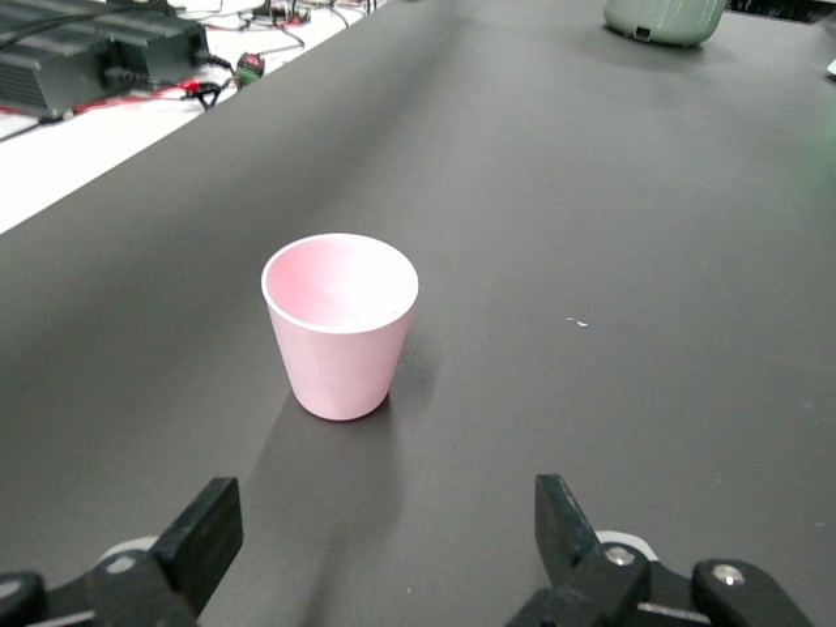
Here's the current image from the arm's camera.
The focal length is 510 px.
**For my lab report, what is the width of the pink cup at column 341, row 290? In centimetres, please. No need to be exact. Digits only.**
7

